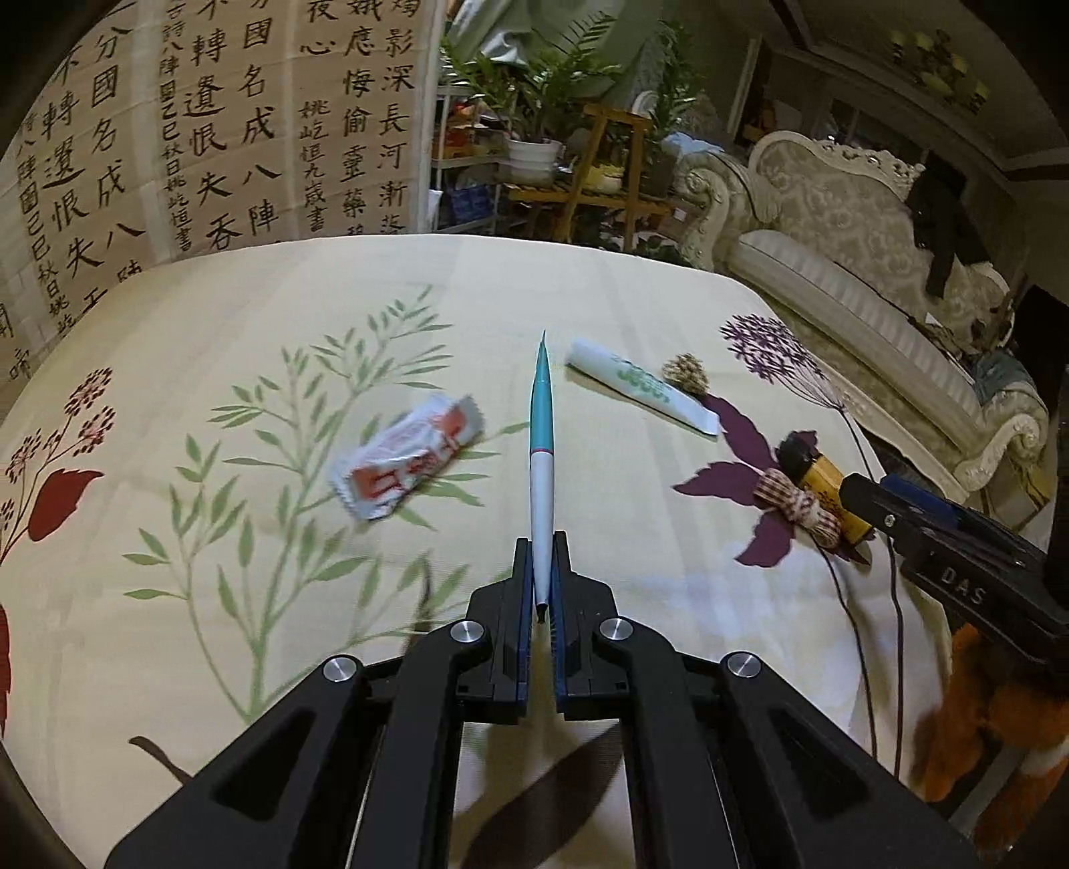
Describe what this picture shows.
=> A black gripper holds a slim pointed object over a table with a plant-patterned cloth and a few small items, in a room with an ornate sofa, plants and hanging sheets of Chinese calligraphy.
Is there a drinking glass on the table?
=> No, there is no drinking glass on the table.
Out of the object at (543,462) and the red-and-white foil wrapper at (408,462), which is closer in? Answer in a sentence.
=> Between the object at (543,462) and the red-and-white foil wrapper at (408,462), the lens is nearest to the object at (543,462).
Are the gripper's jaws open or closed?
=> The jaws are closed together around a slim teal-and-white object.
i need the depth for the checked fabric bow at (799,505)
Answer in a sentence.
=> Along the camera's viewing axis, the checked fabric bow at (799,505) is 17.5 cm out.
